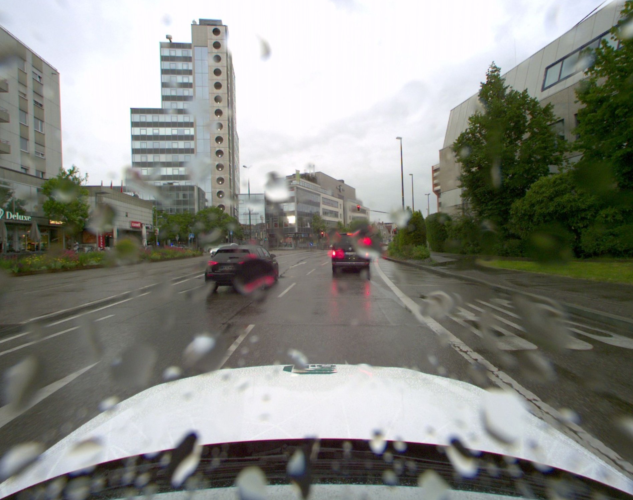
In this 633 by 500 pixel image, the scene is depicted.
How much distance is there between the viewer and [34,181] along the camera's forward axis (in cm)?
2966

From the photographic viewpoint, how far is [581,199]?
51.9 feet

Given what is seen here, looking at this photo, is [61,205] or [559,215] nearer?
[559,215]

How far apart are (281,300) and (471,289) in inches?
234

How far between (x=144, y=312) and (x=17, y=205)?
3454 centimetres

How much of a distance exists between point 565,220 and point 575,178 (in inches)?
148

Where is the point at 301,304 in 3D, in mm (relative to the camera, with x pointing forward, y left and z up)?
(7849, 392, -1293)

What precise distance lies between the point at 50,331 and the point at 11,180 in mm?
31305

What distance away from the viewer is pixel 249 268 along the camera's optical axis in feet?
30.6

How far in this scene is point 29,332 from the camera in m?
5.52

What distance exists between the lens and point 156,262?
24209 mm

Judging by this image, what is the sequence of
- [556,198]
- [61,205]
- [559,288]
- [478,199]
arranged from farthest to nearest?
[61,205], [478,199], [556,198], [559,288]

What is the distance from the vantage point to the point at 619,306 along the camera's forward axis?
682 cm

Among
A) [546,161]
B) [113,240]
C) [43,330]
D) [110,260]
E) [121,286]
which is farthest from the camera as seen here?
[113,240]

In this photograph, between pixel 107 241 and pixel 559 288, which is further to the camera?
pixel 107 241

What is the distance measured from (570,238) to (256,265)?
1655cm

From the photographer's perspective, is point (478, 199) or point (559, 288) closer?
point (559, 288)

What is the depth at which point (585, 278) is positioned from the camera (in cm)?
1094

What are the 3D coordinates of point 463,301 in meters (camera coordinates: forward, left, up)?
(8.11, -3.57, -1.24)

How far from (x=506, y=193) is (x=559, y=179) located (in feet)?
16.3

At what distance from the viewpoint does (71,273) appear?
16.3 m

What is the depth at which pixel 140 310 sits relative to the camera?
730 cm

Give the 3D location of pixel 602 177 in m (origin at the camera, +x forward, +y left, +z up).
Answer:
(15.65, -13.36, 3.38)
